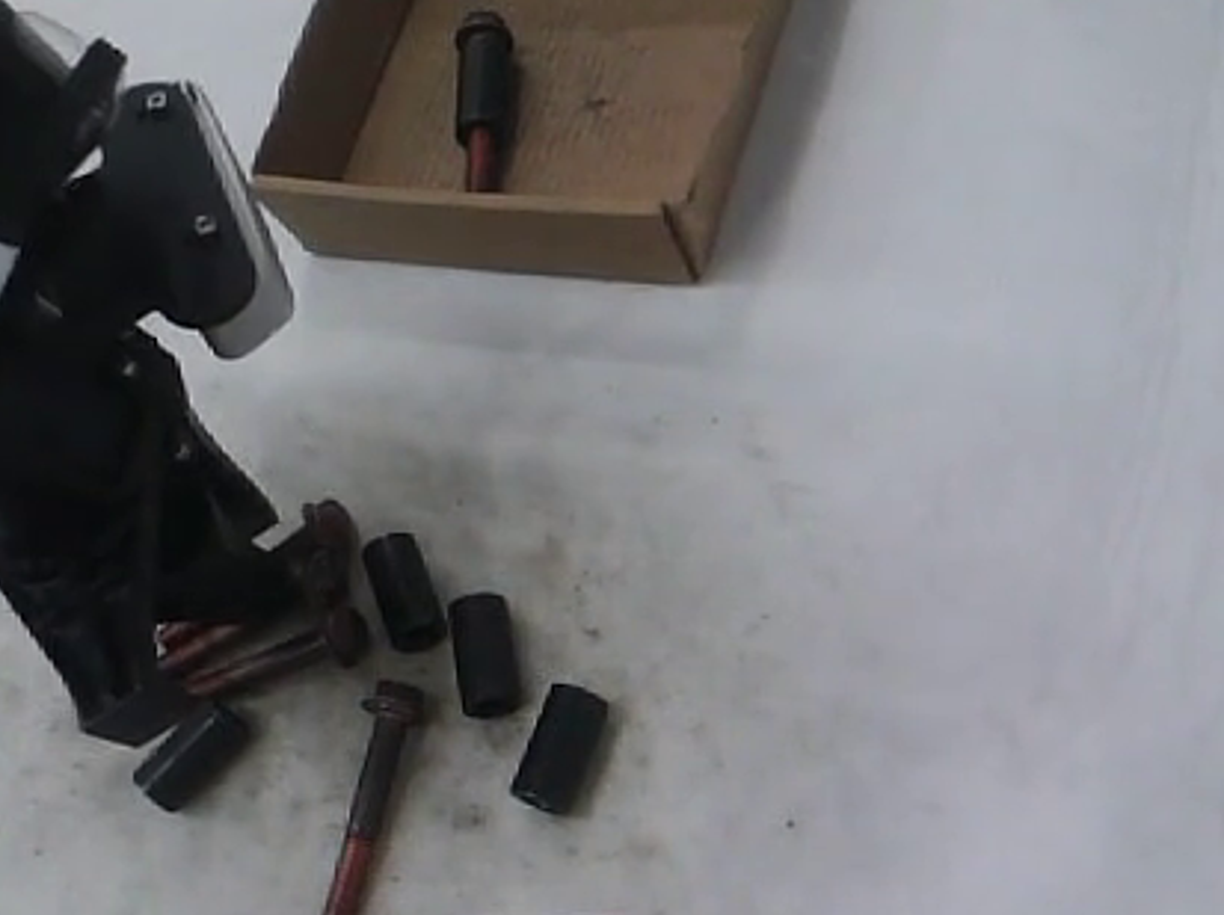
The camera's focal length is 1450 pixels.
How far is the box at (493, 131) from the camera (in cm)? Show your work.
Real span ≈ 16.4 cm
Edge pixels: (268, 131), (745, 131)
Apparent span = 745 - 268 = 477 px
Depth = focal length × real span / apparent span = 1450 × 16.4 / 477 = 49.9 cm
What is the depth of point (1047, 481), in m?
0.399
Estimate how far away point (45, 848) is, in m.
0.462
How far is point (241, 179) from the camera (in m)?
0.336
